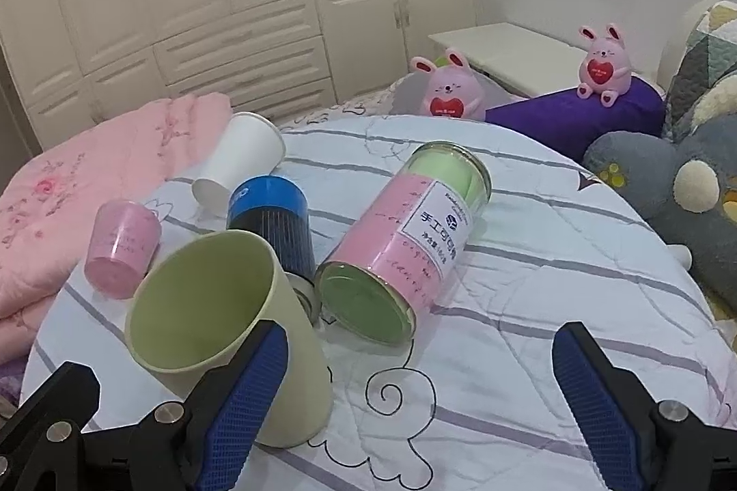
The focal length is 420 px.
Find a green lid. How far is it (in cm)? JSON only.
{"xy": [363, 304], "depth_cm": 22.9}
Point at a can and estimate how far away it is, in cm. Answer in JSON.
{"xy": [385, 273], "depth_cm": 21.1}
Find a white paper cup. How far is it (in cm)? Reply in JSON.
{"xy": [248, 149], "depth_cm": 36.7}
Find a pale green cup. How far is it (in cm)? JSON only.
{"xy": [199, 304], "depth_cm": 19.2}
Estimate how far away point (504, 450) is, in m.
0.182
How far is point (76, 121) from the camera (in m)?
1.504
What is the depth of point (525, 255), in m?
0.287
